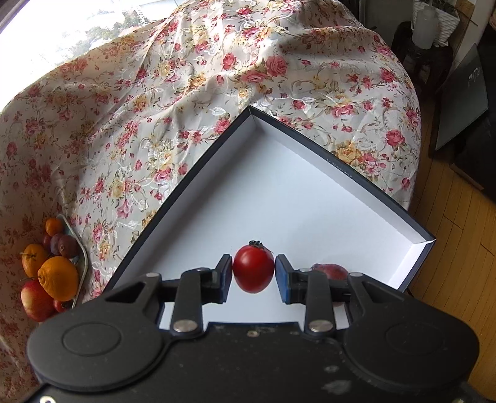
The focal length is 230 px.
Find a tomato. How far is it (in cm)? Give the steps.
Location: (254, 260)
Endpoints: (237, 283), (270, 251)
Apparent size = sqrt((270 - 237)^2 + (283 - 251)^2) = 46 px
Real size ≈ 2.8 cm
Depth = focal length * real size / apparent size = 230 * 2.8 / 46 = 14.0 cm
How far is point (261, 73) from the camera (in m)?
0.235
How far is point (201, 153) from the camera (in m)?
0.263
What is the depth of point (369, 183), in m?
0.175
